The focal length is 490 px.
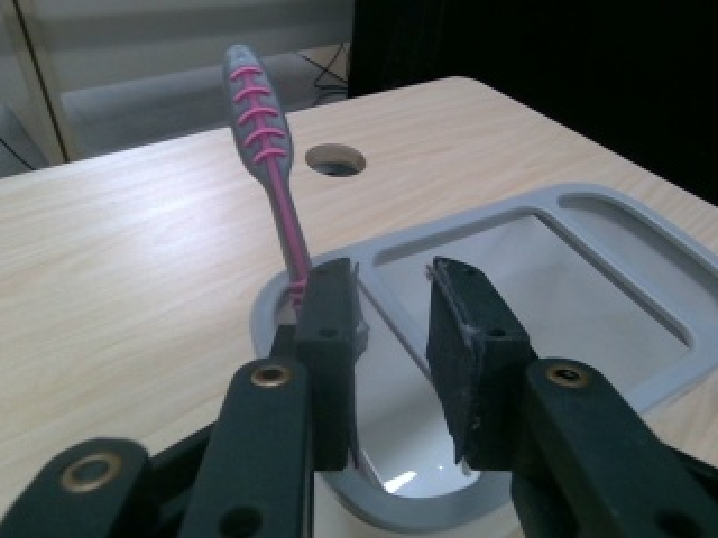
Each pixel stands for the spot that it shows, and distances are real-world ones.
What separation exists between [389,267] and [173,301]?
0.160 meters

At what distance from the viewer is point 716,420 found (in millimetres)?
258

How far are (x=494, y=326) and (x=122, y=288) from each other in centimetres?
24.1

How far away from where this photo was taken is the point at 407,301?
159mm

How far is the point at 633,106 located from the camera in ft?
2.930

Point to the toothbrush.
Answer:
(261, 122)

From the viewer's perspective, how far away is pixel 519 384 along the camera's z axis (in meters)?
0.076

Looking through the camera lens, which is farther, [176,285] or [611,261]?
[176,285]

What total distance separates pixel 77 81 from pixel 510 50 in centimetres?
108.5

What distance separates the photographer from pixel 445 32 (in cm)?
117.4

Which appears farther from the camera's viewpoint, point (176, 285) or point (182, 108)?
point (182, 108)

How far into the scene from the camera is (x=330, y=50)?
2054 millimetres

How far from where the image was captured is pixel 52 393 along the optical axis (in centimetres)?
21.5

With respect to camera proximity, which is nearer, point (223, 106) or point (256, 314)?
point (256, 314)

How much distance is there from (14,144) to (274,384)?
1.545m

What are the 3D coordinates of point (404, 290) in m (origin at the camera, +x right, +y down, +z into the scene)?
(0.015, 0.007, 0.158)

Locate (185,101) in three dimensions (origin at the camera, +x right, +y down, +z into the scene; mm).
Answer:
(-610, -586, 1687)

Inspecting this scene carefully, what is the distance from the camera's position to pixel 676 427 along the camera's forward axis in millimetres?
251
